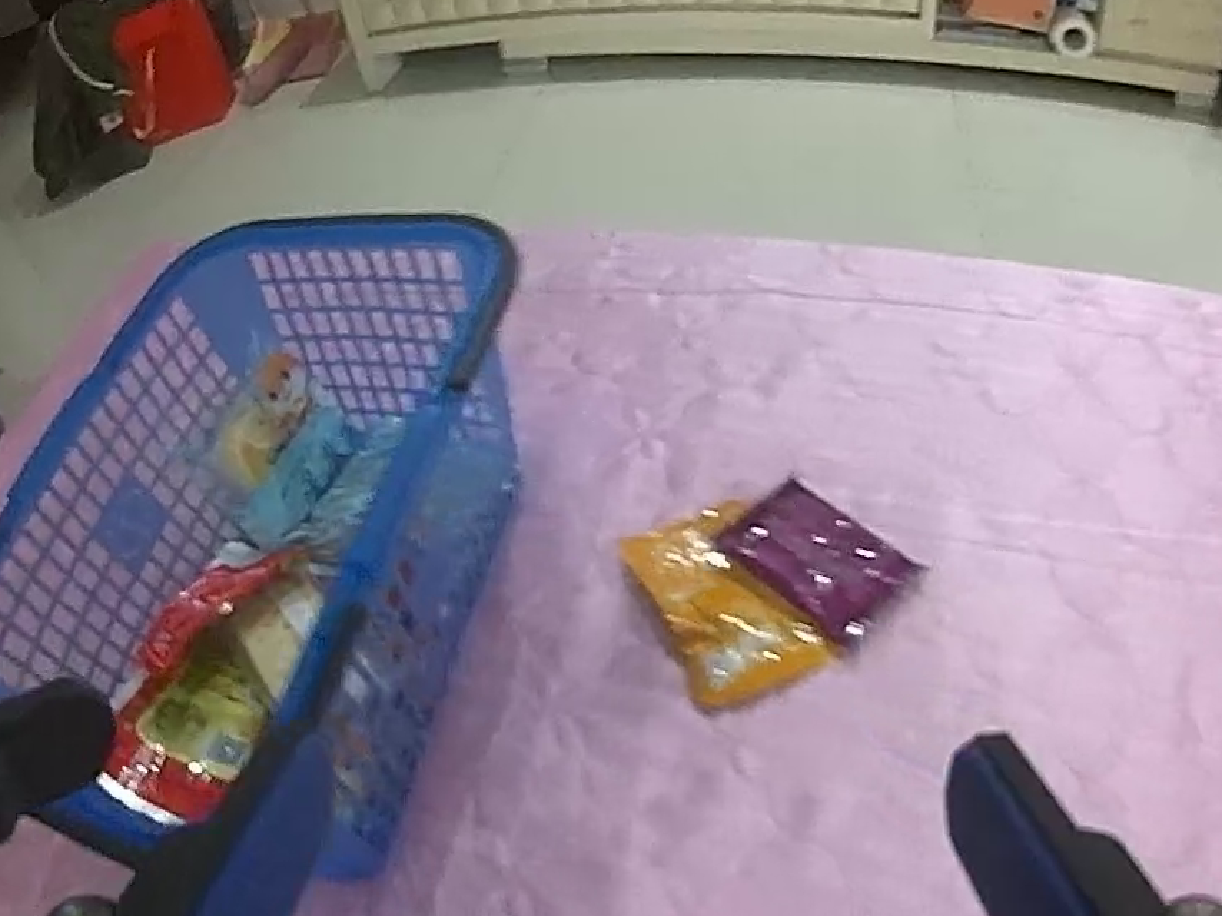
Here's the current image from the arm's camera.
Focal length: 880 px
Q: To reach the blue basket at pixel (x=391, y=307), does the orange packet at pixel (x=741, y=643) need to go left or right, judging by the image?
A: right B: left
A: B: left
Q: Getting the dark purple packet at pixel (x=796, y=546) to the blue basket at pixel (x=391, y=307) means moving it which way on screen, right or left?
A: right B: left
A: B: left
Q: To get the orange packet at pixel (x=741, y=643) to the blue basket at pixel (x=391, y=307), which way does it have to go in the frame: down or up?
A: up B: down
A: A: up
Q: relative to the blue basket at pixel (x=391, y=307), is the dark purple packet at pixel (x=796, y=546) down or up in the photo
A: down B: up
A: A: down
